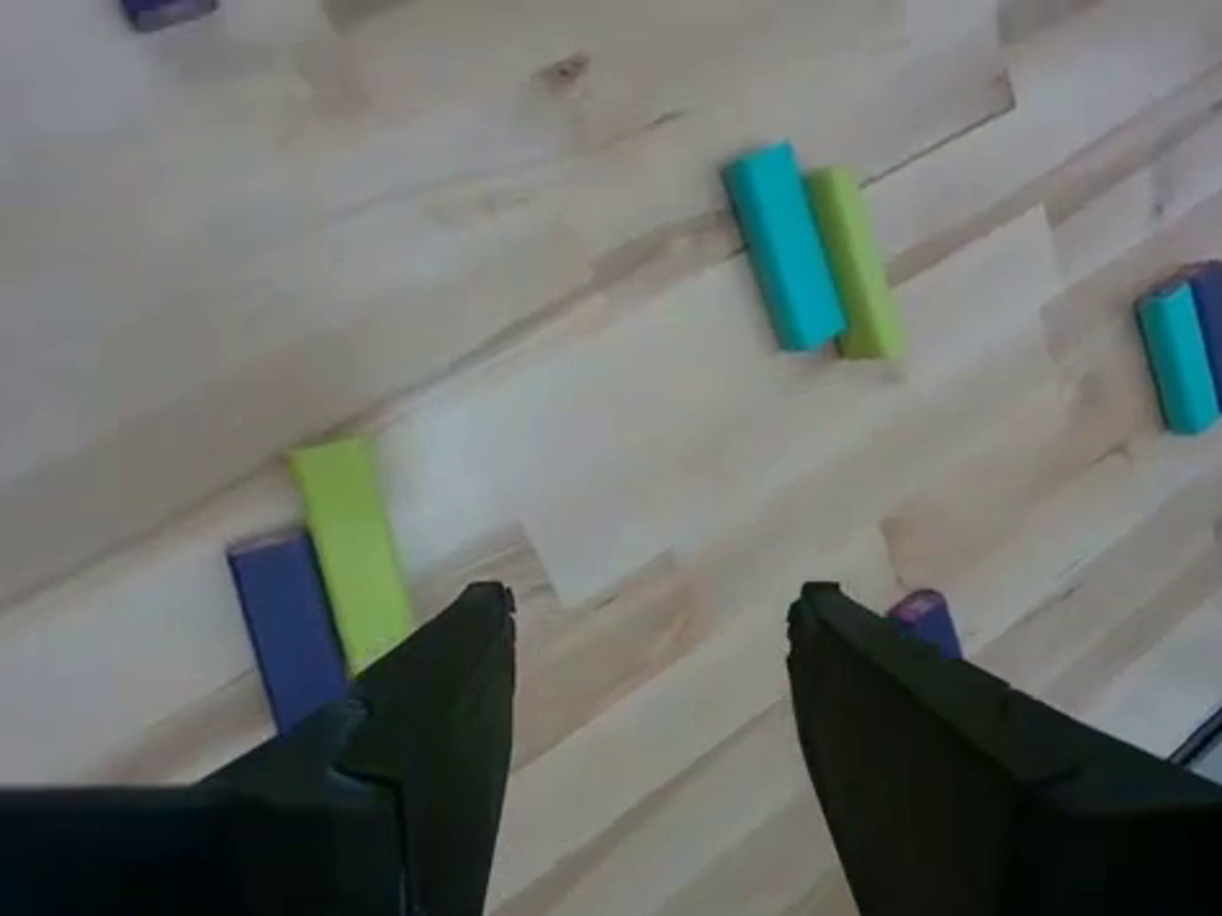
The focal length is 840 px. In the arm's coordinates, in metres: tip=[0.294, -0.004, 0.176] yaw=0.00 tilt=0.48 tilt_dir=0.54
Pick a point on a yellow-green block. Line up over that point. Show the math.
Yellow-green block: pixel (333, 467)
Going straight down, the gripper lands at: (382, 475)
Offset right in the image ~ -0.017 m
Offset up in the image ~ 0.005 m
Image right, in the arm's axes = (cos(yaw), sin(yaw)) = (cos(0.00), sin(0.00)) = (1.000, 0.000)
Image up, in the arm's axes = (-sin(yaw), cos(yaw)) = (0.000, 1.000)
Move = offset right * image right + offset up * image up = -0.017 * (1.000, 0.000) + 0.005 * (0.000, 1.000) = (-0.017, 0.005) m
Target = tip + move = (0.294, -0.004) + (-0.017, 0.005) = (0.277, 0.001) m
Distance to move = sqrt((-0.017)**2 + 0.005**2) = 0.018 m
Lined up before the move (within 0.02 m)? 0.018 < 0.02, so yes
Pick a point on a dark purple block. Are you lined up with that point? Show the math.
Dark purple block: pixel (281, 603)
Going straight down, the gripper lands at: (382, 475)
Offset right in the image ~ -0.035 m
Offset up in the image ~ -0.037 m
Image right, in the arm's axes = (cos(yaw), sin(yaw)) = (cos(0.00), sin(0.00)) = (1.000, 0.000)
Image up, in the arm's axes = (-sin(yaw), cos(yaw)) = (0.000, 1.000)
Move = offset right * image right + offset up * image up = -0.035 * (1.000, 0.000) + (-0.037) * (0.000, 1.000) = (-0.035, -0.037) m
Target = tip + move = (0.294, -0.004) + (-0.035, -0.037) = (0.259, -0.041) m
Distance to move = sqrt((-0.035)**2 + (-0.037)**2) = 0.051 m
Lined up (within 0.02 m)? 0.051 >= 0.02, so no
